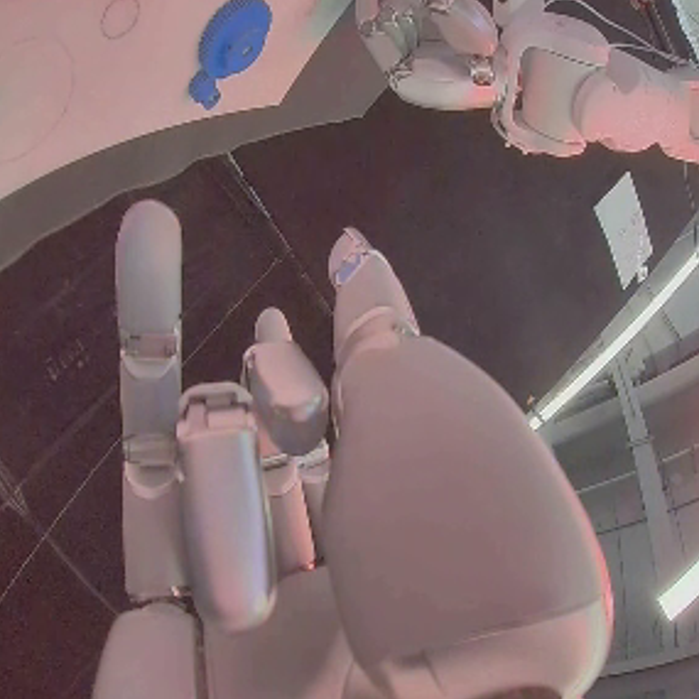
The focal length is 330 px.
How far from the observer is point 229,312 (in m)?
0.85

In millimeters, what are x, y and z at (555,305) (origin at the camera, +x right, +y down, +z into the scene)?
(744, -134, 1055)

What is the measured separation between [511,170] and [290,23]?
2.946 ft

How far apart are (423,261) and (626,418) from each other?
2.22 metres

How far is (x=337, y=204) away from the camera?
1.00m

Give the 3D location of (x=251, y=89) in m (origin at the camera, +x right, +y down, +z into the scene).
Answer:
(-0.106, -0.219, 0.303)

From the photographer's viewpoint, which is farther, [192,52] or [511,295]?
[511,295]

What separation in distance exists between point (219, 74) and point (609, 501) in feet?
10.36

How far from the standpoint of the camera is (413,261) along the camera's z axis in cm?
104.3

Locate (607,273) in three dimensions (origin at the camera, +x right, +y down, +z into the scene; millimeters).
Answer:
(956, -238, 996)

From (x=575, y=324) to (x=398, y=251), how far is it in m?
0.72

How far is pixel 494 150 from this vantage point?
899 mm

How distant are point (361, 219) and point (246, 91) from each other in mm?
725

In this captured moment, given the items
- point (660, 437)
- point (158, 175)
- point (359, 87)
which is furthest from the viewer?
point (660, 437)

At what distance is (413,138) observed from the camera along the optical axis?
90.8cm

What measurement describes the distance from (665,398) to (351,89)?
124.90 inches

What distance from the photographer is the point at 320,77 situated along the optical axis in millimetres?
409

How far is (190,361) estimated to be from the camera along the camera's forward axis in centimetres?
74.6

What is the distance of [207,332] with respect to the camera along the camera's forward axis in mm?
792

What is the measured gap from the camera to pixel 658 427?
195.6 centimetres

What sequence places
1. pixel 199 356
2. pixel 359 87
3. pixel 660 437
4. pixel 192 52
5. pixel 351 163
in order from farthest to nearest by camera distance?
pixel 660 437 > pixel 351 163 > pixel 199 356 > pixel 359 87 > pixel 192 52
